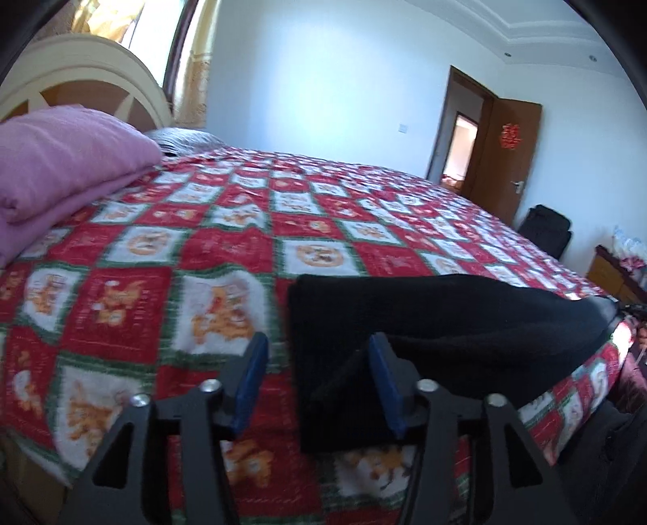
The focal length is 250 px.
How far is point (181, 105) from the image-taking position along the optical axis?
3.850 ft

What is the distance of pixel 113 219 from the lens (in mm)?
246

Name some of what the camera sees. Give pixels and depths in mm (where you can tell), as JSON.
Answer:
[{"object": "black pants", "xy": [425, 323], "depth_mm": 173}, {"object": "bed", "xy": [227, 250], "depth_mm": 233}, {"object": "folded pink blanket", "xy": [60, 165]}, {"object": "grey striped pillow", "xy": [182, 139], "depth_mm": 853}]

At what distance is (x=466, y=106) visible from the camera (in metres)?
3.284

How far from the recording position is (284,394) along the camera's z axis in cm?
13.7

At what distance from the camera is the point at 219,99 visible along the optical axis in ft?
5.672

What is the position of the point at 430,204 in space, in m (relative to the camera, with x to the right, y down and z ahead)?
(0.370, -0.229, 0.713)

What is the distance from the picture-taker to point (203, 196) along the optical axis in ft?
1.241

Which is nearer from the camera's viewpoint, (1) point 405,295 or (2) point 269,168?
(1) point 405,295

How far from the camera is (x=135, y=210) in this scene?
0.284m

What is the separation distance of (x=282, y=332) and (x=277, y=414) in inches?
2.20

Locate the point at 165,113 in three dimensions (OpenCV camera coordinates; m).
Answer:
(-0.914, -0.989, 1.058)

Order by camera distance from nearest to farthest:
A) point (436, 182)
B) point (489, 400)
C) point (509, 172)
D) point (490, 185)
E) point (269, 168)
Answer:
point (489, 400) < point (269, 168) < point (509, 172) < point (490, 185) < point (436, 182)

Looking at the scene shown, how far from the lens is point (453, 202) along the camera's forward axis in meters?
1.005

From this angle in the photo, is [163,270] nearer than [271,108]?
Yes

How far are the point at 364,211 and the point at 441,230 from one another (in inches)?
8.16

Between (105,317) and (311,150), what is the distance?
2394 mm

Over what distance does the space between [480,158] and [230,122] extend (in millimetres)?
2954
